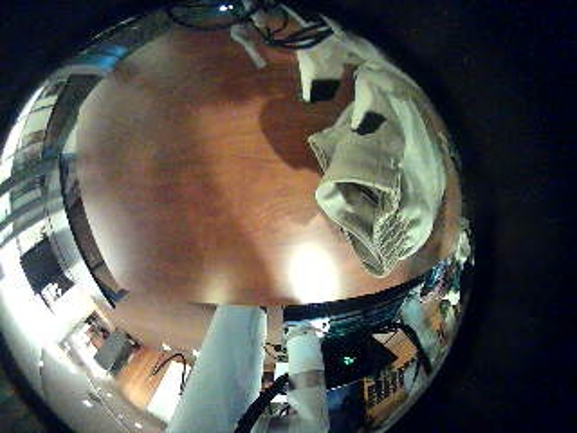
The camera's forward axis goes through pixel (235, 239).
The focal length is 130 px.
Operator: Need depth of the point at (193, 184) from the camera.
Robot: That's 16.2 cm.
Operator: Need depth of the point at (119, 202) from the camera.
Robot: That's 19.9 cm.
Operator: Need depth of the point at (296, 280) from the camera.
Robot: That's 18.9 cm.
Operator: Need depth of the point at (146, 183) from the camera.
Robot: That's 17.3 cm.
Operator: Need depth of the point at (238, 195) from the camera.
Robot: That's 15.8 cm.
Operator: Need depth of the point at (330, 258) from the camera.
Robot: That's 16.4 cm.
